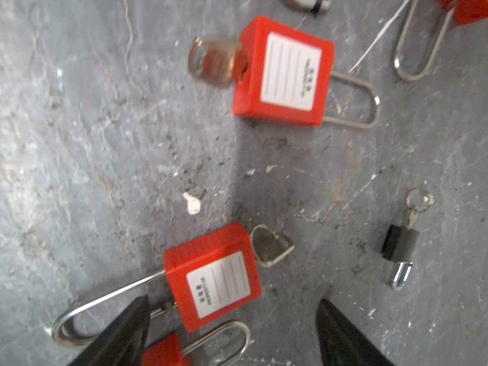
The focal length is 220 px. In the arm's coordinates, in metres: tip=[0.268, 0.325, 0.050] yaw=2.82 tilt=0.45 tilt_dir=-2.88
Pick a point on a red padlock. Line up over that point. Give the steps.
Red padlock: at (469, 8)
Going straight down, the gripper lands at: (216, 280)
Error right in the picture ~ 0.192 m
Error up in the picture ~ 0.149 m
Picture right, in the arm's axes = (cos(yaw), sin(yaw)) = (cos(2.82), sin(2.82)) = (-0.949, 0.316)
Picture up, in the arm's axes = (-sin(yaw), cos(yaw)) = (-0.316, -0.949)
Move = error right * picture right + error up * picture up = 0.192 * (-0.949, 0.316) + 0.149 * (-0.316, -0.949) = (-0.229, -0.081) m
New position = tip + move = (0.268, 0.325) + (-0.229, -0.081) = (0.039, 0.244) m
Distance to move = sqrt((-0.229)**2 + (-0.081)**2) = 0.243 m
Already lined up (within 0.02 m)? 0.243 >= 0.02, so no
